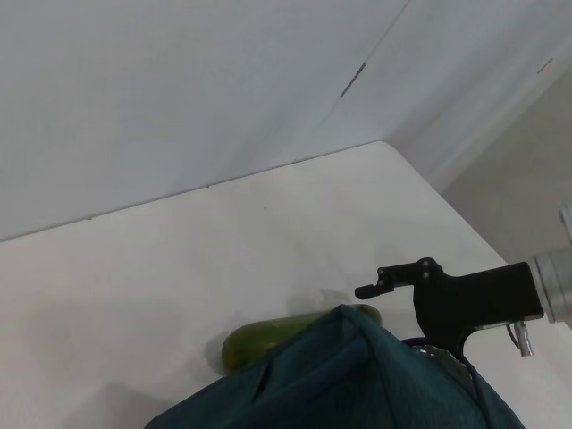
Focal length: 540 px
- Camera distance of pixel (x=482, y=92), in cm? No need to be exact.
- Approximately 99 centimeters.
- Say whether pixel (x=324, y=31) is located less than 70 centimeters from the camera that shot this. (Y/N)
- Y.
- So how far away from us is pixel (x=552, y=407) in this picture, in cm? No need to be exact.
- Close to 60 centimeters.
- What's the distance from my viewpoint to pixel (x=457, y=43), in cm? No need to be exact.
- Estimated at 69 centimeters.
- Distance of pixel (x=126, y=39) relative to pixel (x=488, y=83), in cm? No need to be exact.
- It comes to 80 centimeters.
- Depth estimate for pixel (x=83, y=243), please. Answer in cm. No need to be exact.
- Roughly 43 centimeters.
